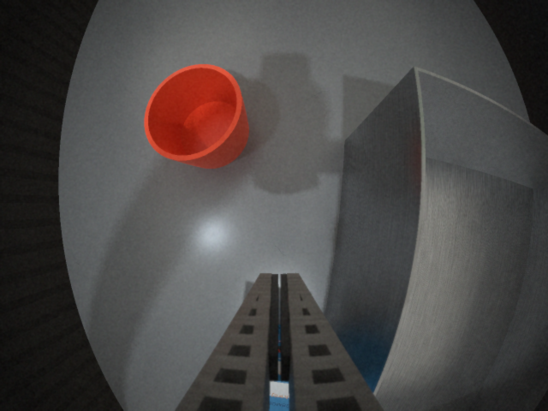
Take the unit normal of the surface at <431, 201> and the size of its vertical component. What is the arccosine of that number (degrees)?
0
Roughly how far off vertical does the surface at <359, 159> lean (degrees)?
0
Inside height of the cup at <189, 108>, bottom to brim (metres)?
0.048
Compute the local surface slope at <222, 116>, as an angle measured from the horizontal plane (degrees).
0
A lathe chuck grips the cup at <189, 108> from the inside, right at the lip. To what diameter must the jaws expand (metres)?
0.061
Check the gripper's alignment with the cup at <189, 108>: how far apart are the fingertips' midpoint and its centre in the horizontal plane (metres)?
0.107
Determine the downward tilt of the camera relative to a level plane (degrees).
88
